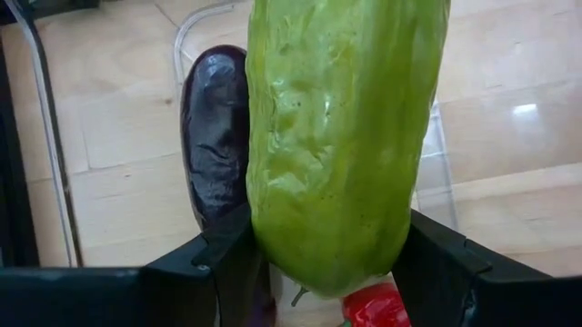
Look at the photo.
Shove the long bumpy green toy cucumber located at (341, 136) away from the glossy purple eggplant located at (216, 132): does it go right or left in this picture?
right
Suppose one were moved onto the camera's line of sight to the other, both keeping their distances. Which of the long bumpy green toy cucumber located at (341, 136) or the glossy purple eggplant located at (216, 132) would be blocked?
the glossy purple eggplant
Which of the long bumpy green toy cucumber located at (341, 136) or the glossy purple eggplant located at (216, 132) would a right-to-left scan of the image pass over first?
the long bumpy green toy cucumber
